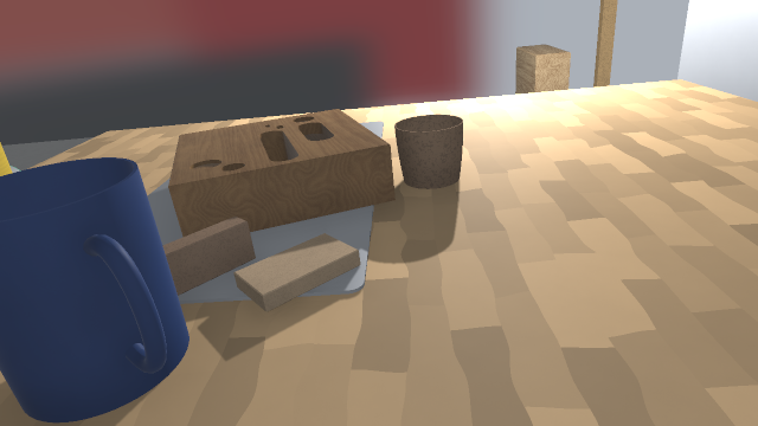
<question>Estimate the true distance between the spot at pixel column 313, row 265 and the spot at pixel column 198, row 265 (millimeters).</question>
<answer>around 91 mm</answer>
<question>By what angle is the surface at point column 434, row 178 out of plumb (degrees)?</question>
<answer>around 7°</answer>
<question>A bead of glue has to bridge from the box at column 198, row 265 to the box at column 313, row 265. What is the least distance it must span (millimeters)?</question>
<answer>around 29 mm</answer>
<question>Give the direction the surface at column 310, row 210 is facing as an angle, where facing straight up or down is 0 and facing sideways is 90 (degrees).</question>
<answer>around 90°</answer>
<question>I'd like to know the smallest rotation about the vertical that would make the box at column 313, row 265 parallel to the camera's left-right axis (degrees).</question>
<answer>around 40°</answer>
